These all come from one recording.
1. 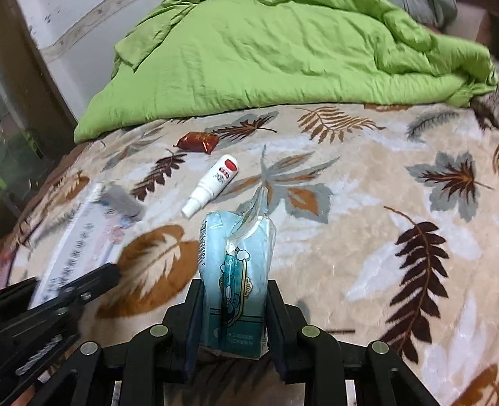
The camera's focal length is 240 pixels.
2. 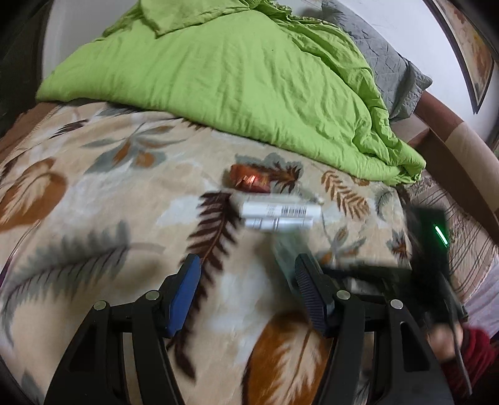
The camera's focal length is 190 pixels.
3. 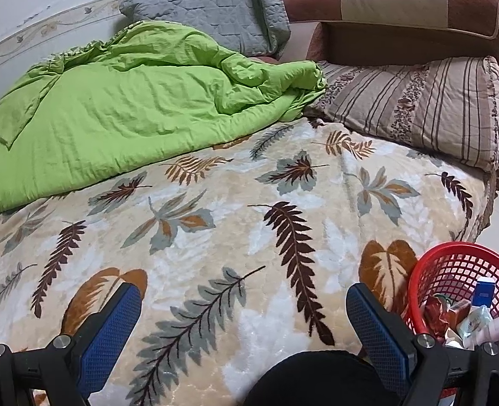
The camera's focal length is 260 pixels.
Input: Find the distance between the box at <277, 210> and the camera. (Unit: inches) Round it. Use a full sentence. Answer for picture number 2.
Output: The camera is separated from the box at <277, 210> by 9 in.
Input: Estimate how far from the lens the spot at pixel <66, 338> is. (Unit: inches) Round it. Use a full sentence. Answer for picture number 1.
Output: The camera sees the spot at pixel <66, 338> at a depth of 3 in.
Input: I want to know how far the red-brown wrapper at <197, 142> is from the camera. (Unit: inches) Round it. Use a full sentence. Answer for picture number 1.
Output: The range from the camera to the red-brown wrapper at <197, 142> is 15 in.
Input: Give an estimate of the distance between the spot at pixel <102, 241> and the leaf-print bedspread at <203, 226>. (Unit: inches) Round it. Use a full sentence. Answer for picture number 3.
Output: Measured in 3D, the distance from the spot at pixel <102, 241> to the leaf-print bedspread at <203, 226> is 7 in.
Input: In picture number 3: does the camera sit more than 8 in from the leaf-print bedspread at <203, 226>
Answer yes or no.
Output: Yes.
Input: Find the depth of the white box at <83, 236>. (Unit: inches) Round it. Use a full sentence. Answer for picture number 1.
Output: The white box at <83, 236> appears at a camera distance of 5 in.
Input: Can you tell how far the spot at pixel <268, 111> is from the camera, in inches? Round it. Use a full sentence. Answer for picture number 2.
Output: In camera coordinates, the spot at pixel <268, 111> has a depth of 15 in.
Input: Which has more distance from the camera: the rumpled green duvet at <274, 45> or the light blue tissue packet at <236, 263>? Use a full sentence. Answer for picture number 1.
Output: Of the light blue tissue packet at <236, 263> and the rumpled green duvet at <274, 45>, the one with the larger depth is the rumpled green duvet.
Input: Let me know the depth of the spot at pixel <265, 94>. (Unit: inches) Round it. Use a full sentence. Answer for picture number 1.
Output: The distance between the lens and the spot at pixel <265, 94> is 18 in.
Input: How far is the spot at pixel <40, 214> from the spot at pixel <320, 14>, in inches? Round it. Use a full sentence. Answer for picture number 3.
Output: The direct distance between the spot at pixel <40, 214> and the spot at pixel <320, 14> works out to 45 in.
